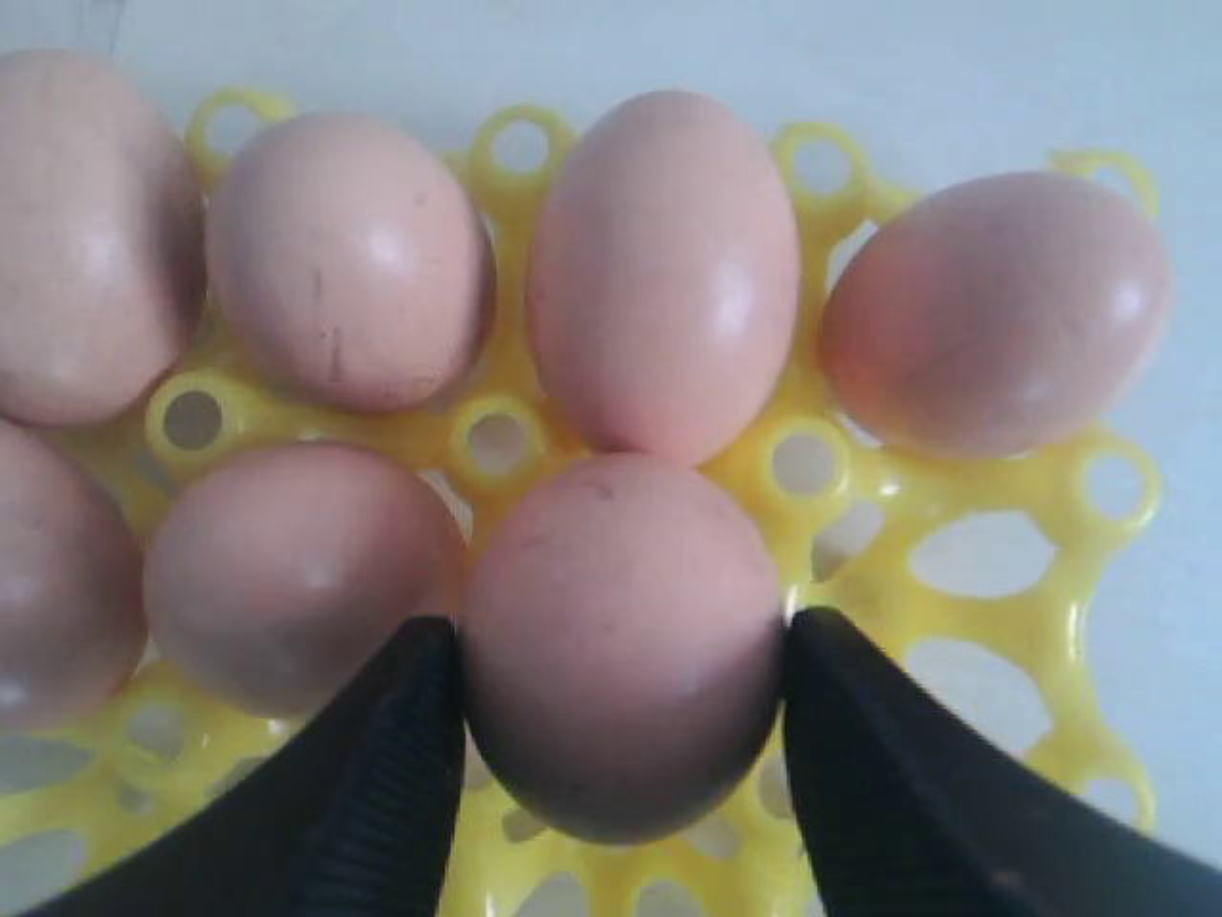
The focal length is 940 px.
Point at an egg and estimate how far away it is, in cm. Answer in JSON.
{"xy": [663, 272], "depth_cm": 12.8}
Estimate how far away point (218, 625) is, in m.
0.125
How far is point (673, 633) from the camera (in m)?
0.104
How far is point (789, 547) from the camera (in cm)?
14.9
